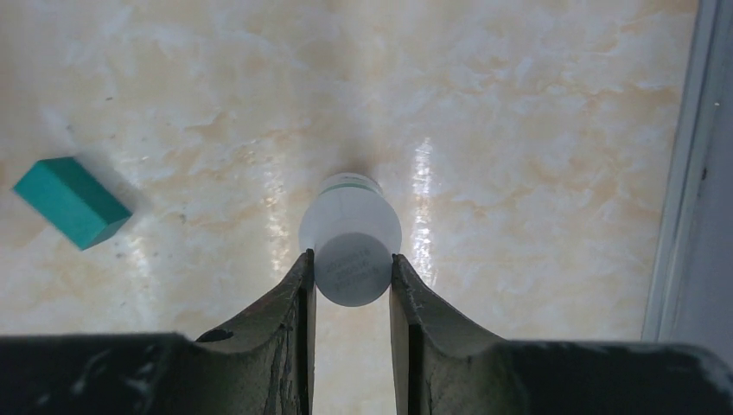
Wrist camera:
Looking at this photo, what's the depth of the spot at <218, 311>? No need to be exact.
Roughly 0.25 m.
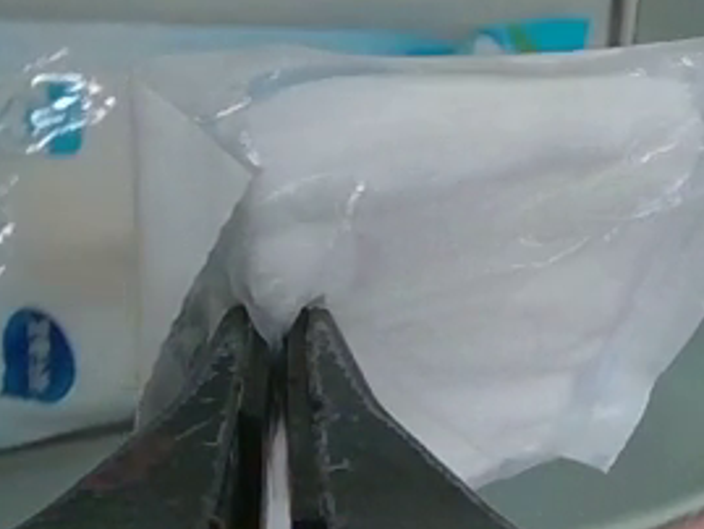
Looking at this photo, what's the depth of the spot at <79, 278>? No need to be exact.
Roughly 0.23 m.
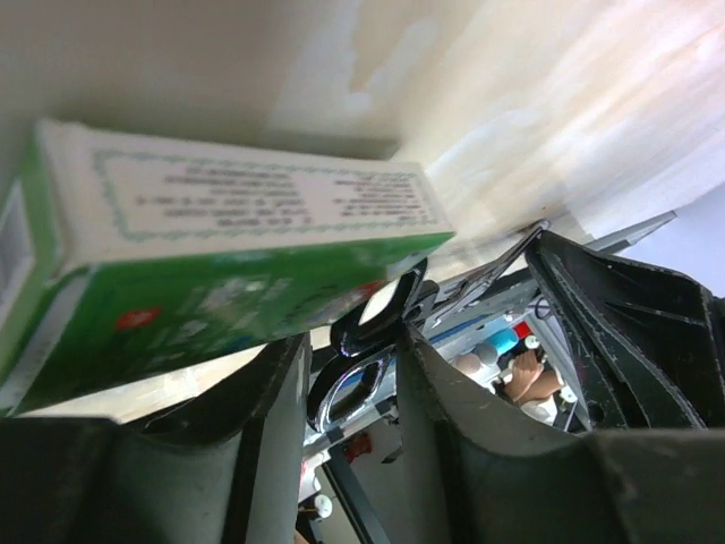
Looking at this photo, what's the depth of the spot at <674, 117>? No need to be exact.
Roughly 0.17 m.
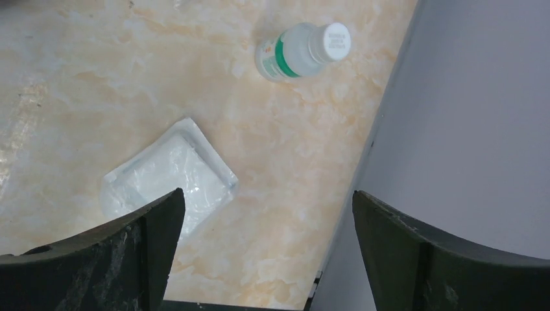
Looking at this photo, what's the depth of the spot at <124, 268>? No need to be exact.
Roughly 0.09 m.
